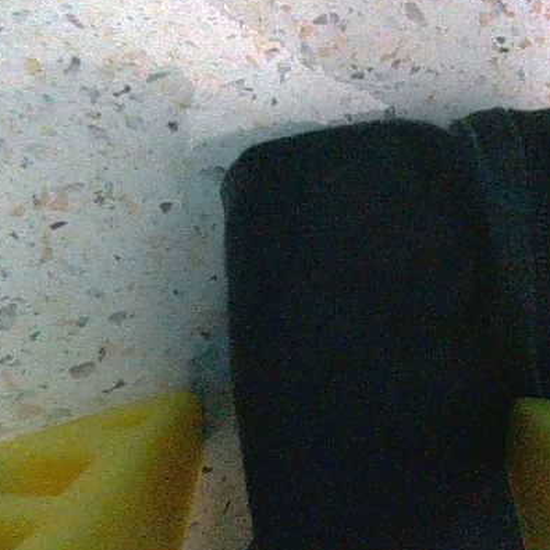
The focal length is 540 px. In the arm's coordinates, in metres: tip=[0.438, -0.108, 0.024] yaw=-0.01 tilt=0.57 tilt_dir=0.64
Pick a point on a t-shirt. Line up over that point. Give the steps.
T-shirt: at (361, 309)
Spot straight below the gripper: (354, 424)
Offset right in the picture: about 0.001 m
Offset up in the picture: about 0.021 m
Picture right, in the arm's axes = (cos(yaw), sin(yaw)) = (cos(-0.01), sin(-0.01)) = (1.000, -0.010)
Picture up, in the arm's axes = (-sin(yaw), cos(yaw)) = (0.010, 1.000)
Move = offset right * picture right + offset up * picture up = 0.001 * (1.000, -0.010) + 0.021 * (0.010, 1.000) = (0.001, 0.021) m
Target = tip + move = (0.438, -0.108) + (0.001, 0.021) = (0.439, -0.087) m
Length of the move = sqrt(0.001^2 + 0.021^2) = 0.021 m
Lined up before the move (within 0.02 m)? 0.021 >= 0.02, so no
